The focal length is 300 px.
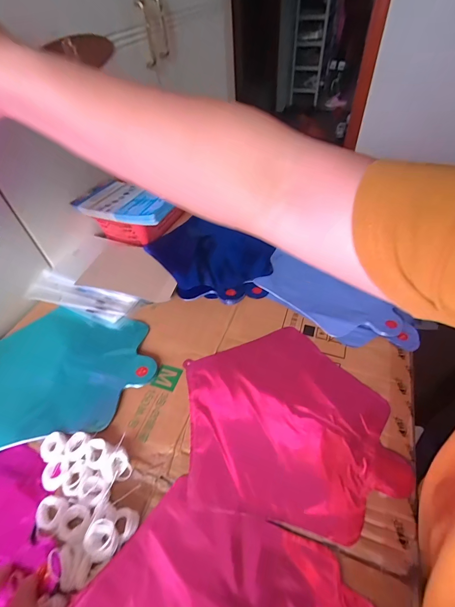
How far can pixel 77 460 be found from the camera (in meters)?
0.324

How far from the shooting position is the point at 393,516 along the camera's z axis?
28.4 centimetres

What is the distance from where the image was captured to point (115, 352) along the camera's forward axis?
16.43 inches

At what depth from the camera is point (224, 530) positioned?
276 mm

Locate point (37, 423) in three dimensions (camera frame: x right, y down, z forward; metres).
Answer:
(-0.232, 0.147, 0.361)

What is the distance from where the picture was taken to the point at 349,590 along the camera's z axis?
0.250 meters

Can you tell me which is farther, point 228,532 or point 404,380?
point 404,380

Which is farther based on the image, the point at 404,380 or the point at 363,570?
the point at 404,380

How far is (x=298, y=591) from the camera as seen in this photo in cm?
24.9

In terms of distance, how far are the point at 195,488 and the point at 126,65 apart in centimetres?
84.4

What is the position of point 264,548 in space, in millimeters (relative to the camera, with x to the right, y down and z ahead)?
(34, 226, 269)

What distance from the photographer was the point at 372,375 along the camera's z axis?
0.381 m

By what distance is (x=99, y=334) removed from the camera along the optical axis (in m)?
0.443

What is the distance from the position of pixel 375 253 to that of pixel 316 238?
4.7 cm

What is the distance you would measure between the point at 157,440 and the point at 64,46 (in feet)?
1.939

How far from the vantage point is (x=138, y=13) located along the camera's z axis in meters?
0.585

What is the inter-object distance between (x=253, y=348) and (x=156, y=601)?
0.269 meters

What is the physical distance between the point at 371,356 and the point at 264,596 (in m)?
0.286

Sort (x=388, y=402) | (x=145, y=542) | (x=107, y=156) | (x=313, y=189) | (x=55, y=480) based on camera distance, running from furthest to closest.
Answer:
(x=388, y=402), (x=55, y=480), (x=145, y=542), (x=107, y=156), (x=313, y=189)

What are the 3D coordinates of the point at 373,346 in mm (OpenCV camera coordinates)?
(203, 61, 411)

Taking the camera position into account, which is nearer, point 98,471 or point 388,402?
point 98,471

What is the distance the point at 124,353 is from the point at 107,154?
10.36 inches

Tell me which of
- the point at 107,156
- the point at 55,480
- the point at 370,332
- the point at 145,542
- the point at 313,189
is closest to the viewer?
the point at 313,189
